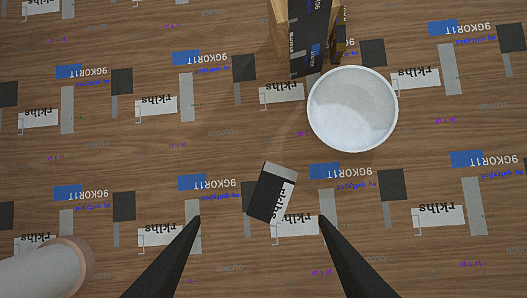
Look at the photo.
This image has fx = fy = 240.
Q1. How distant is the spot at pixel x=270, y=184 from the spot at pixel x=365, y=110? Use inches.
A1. 7

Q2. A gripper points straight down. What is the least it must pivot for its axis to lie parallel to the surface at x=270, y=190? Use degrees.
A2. 90

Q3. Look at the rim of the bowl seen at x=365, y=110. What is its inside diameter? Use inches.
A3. 5

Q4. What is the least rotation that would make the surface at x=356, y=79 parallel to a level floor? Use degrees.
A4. 45

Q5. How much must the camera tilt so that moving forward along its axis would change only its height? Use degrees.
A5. 7

